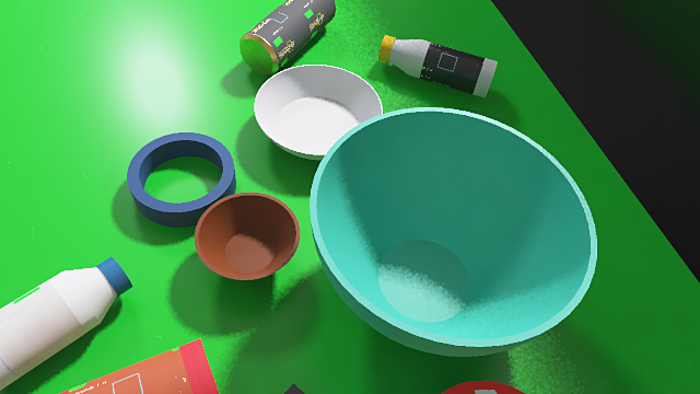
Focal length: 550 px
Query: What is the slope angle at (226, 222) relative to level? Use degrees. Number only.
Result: 54
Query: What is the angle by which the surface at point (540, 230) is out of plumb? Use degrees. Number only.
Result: 26
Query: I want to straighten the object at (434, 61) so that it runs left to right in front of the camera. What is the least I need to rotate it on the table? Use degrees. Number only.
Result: 19
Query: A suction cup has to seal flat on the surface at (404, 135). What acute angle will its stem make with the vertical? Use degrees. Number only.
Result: 76
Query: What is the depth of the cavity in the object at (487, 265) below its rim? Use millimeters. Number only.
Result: 107
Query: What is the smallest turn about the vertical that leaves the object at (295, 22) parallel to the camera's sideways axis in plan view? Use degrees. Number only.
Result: 60
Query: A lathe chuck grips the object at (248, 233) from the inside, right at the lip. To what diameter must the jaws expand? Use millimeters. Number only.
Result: 81
